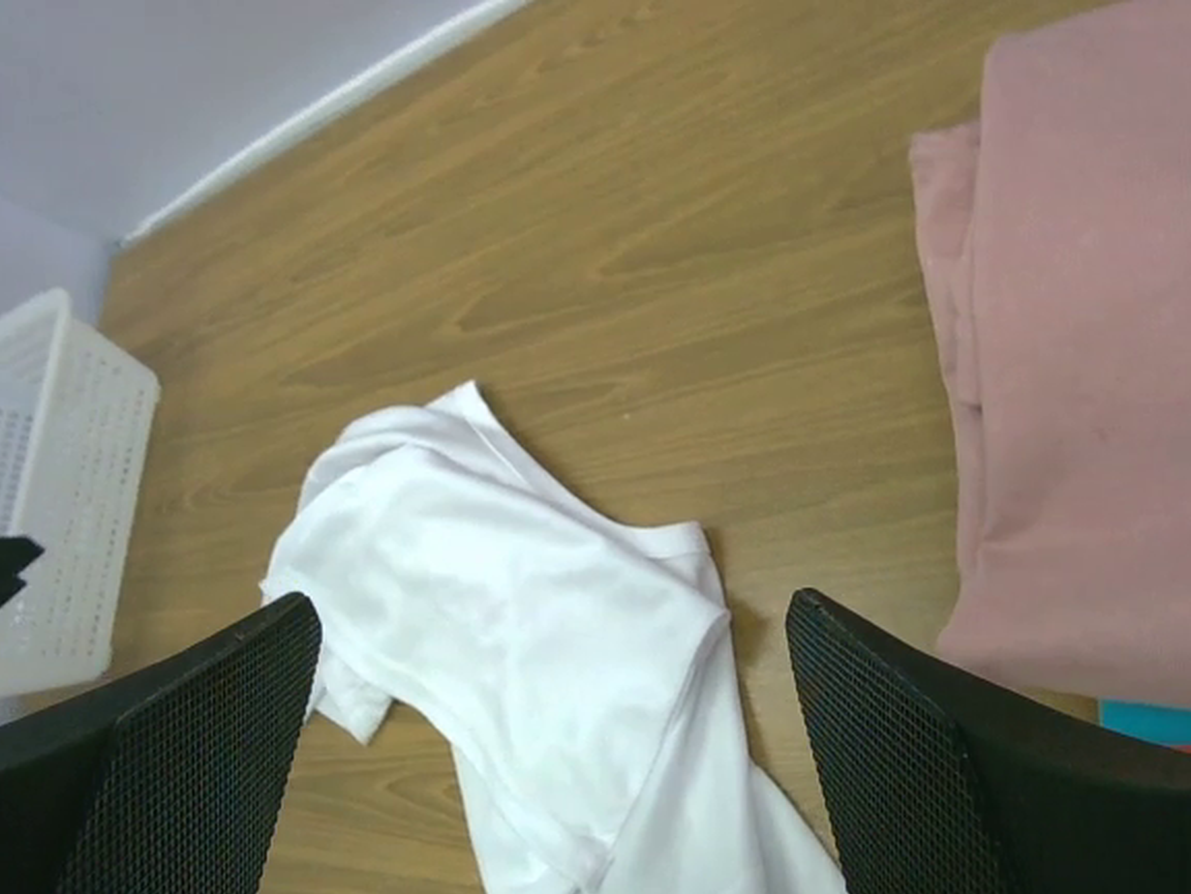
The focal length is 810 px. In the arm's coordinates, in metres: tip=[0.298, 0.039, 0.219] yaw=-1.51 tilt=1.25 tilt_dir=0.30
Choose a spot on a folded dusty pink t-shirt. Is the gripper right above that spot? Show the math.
Folded dusty pink t-shirt: pixel (1092, 352)
Where the gripper would land: (882, 684)
Error right in the image ≈ 0.091 m
Error up in the image ≈ 0.080 m
Image right, in the arm's axes = (cos(yaw), sin(yaw)) = (cos(-1.51), sin(-1.51)) = (0.061, -0.998)
Image up, in the arm's axes = (-sin(yaw), cos(yaw)) = (0.998, 0.061)
Move = error right × image right + error up × image up = 0.091 × (0.061, -0.998) + 0.080 × (0.998, 0.061) = (0.085, -0.086) m
Target = tip + move = (0.298, 0.039) + (0.085, -0.086) = (0.383, -0.047) m
Distance to move = √(0.085² + (-0.086)²) = 0.121 m
Lined up (within 0.02 m)? 0.121 ≥ 0.02, so no
